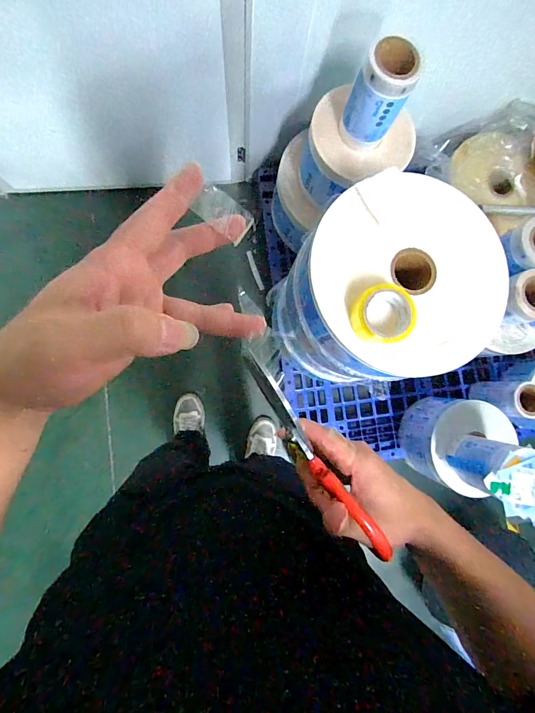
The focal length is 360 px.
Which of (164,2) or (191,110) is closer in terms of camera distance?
(164,2)

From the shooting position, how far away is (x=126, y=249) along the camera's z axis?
0.19 m

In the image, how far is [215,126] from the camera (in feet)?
3.56

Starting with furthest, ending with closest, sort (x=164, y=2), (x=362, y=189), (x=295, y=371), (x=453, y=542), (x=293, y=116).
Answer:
1. (x=295, y=371)
2. (x=293, y=116)
3. (x=164, y=2)
4. (x=362, y=189)
5. (x=453, y=542)

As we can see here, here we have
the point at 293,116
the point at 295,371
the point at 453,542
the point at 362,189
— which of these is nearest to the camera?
the point at 453,542

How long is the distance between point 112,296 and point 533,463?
37.51 inches

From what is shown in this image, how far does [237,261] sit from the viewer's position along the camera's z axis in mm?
1457

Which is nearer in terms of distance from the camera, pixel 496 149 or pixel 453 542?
pixel 453 542

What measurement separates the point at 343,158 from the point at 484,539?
3.744 feet

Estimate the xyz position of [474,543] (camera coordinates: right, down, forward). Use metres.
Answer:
(0.184, 0.166, 0.325)

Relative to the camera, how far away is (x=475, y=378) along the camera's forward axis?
49.08 inches

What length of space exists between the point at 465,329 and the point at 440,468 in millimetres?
474

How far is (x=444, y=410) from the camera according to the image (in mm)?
1042

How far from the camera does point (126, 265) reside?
0.19m

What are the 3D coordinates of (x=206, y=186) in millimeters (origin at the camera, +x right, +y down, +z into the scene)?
(-240, -677, 1400)

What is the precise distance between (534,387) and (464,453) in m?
0.35

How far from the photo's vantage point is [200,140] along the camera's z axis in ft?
3.73

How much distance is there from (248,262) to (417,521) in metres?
1.27

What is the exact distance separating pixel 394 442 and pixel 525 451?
47.4 centimetres

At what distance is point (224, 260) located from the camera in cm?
146.6

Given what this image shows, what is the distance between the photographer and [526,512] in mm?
786

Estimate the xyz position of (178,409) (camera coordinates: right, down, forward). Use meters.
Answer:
(-0.305, 0.178, 1.280)
